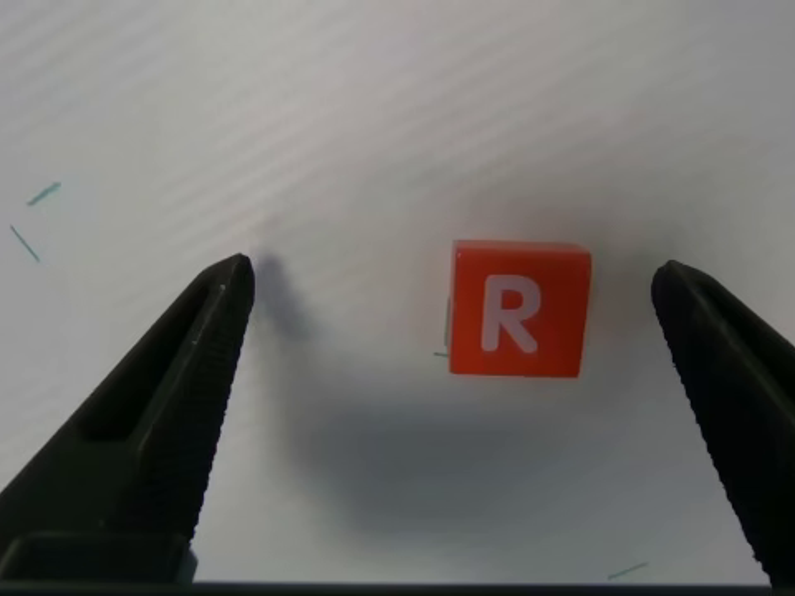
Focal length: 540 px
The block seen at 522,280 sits 113 millimetres from the camera.
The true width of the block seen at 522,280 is 28 millimetres.
